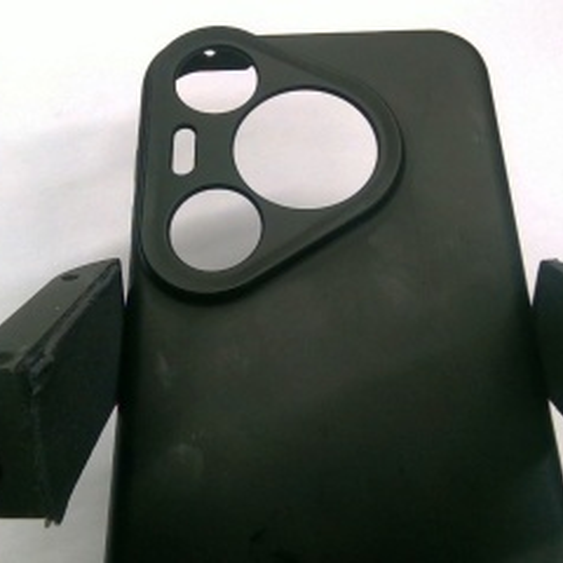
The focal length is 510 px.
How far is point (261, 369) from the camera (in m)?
0.079
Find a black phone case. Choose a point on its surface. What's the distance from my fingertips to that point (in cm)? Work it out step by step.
Where the fingertips would meet: pixel (320, 310), depth ≈ 11.2 cm
Black phone case: pixel (334, 430), depth ≈ 7.5 cm
Forward = object depth − fingertip depth = 7.5 − 11.2 = -3.7 cm
Right of the fingertips ≈ -0.2 cm
Down from the fingertips ≈ 1.6 cm
Total distance = √(forward² + right² + down²) = √((-3.7)² + (-0.2)² + 1.6²) = 4.0 cm
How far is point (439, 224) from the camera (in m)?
0.088
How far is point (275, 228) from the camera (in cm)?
8.7
